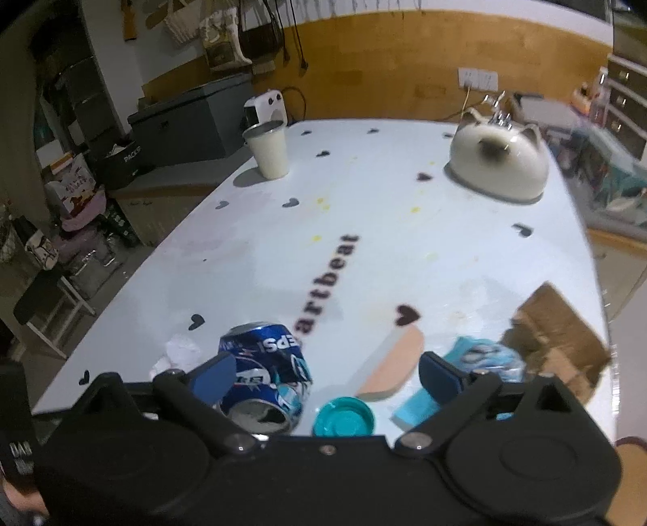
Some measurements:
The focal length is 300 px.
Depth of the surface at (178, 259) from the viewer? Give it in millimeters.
449 millimeters or so.
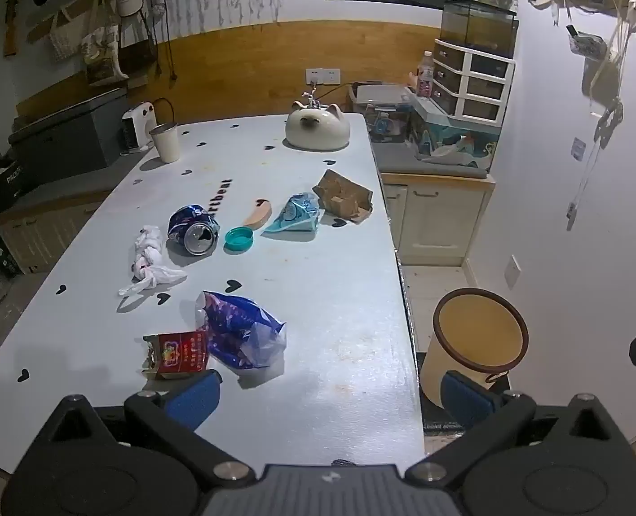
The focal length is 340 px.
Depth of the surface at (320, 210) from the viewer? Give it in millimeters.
640 millimeters or so.
